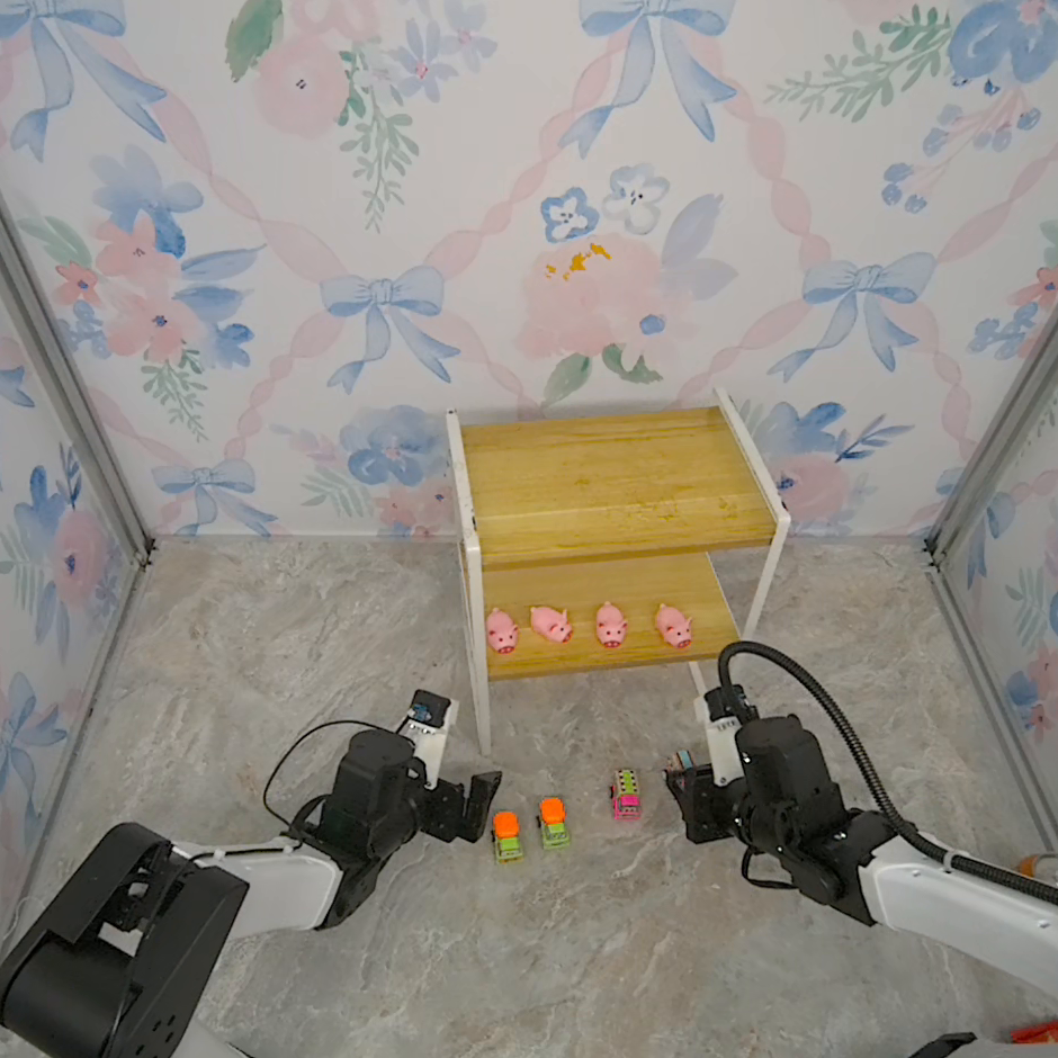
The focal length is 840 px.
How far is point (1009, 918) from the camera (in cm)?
52.1
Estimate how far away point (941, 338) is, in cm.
101.3
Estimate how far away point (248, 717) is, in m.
1.043
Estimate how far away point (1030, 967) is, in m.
0.514
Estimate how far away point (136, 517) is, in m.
1.213
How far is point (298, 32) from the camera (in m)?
0.774
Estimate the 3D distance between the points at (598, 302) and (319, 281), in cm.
32.2
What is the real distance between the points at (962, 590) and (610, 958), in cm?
77.5
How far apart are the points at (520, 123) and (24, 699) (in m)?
0.832
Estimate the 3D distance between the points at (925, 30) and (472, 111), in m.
0.424
